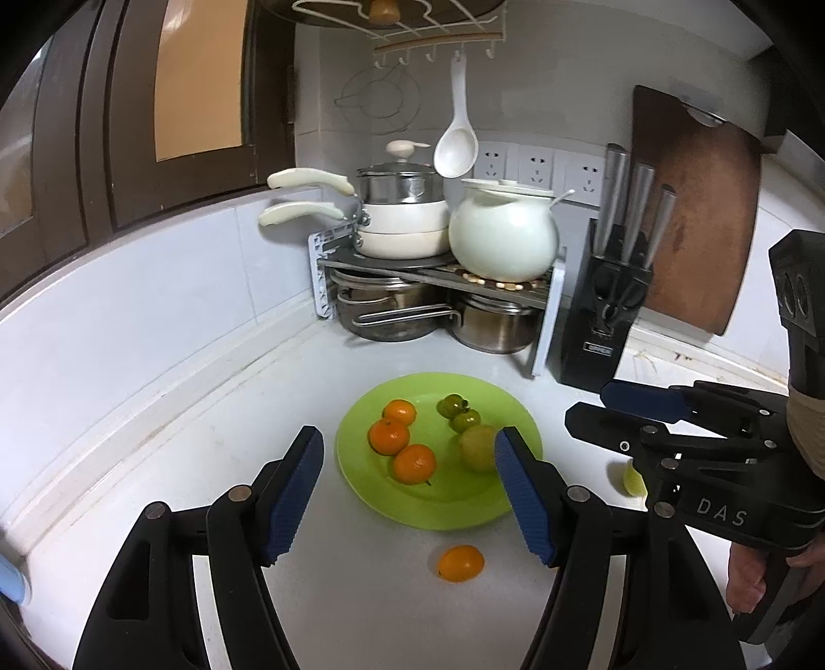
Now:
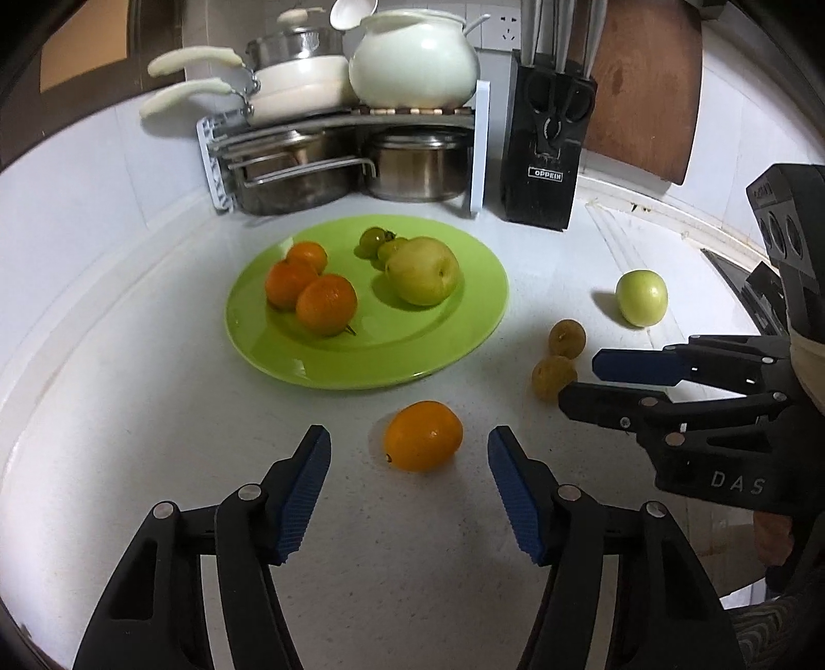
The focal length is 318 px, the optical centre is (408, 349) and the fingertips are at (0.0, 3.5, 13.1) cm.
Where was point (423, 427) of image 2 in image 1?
[461, 559]
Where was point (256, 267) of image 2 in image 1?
[358, 407]
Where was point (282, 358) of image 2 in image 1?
[377, 495]
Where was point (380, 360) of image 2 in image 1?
[444, 511]
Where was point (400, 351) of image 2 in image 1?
[459, 507]
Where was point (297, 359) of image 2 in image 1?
[388, 498]
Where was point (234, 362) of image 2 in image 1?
[338, 480]
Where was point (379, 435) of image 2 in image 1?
[434, 556]
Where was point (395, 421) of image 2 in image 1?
[446, 554]
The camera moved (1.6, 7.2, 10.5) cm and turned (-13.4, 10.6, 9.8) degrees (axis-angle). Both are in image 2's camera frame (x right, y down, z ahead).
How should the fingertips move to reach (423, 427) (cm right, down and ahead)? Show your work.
Same point in image 1: (461, 559)
Lens distortion: too large to triangulate
Estimated depth ~ 13.9 cm
Right of the camera = (x - centre x) * depth / focal length = (423 - 408) * 13.9 / 318 = 0.7 cm
Down from the camera = (y - centre y) * depth / focal length = (427 - 349) * 13.9 / 318 = 3.4 cm
Offset = (right, down, depth) - fingertips = (0.7, 3.4, 13.9) - (0.0, 3.5, 13.1) = (0.7, -0.1, 0.8) cm
Between the fingers? maybe
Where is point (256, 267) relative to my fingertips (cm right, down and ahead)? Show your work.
Same point in image 1: (358, 407)
Lens distortion: too large to triangulate
Estimated depth ~ 25.5 cm
Right of the camera ~ -13.7 cm
Down from the camera ~ -7.4 cm
Offset = (right, down, depth) - fingertips = (-13.7, -7.4, 25.5) - (0.0, 3.5, 13.1) = (-13.7, -10.9, 12.4) cm
Between the fingers? no
